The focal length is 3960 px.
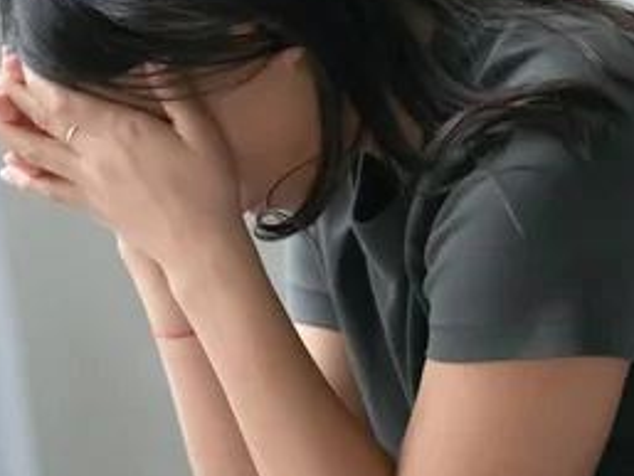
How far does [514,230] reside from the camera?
2029 millimetres

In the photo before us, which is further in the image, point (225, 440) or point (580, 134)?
point (225, 440)

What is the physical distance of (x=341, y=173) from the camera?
2278 millimetres

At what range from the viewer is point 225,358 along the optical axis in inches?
88.1

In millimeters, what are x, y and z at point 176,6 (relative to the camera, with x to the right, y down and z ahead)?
(-74, -122, 2083)

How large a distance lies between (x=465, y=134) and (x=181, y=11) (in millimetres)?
164

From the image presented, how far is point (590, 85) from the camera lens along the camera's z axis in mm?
2073

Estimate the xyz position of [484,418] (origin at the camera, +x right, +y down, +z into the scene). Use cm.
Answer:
(9, 9, 206)

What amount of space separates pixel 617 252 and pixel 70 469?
10.9 feet

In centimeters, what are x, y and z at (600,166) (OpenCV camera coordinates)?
(15, -4, 204)

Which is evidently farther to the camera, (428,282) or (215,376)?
(215,376)

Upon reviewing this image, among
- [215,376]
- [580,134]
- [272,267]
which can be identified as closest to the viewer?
[580,134]

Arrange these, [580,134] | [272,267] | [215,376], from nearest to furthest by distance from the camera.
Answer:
[580,134] → [215,376] → [272,267]

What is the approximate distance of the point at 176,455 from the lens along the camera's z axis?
5.28 meters

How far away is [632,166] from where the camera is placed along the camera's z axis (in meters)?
2.06

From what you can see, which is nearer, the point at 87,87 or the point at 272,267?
the point at 87,87

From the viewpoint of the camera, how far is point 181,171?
2.22m

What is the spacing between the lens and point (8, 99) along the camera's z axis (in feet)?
7.51

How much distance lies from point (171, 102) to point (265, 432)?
192 mm

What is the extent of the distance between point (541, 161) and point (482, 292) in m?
0.07

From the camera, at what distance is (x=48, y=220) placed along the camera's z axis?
17.1 ft

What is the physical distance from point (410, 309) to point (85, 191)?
0.66 feet

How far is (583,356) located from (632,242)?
7 cm
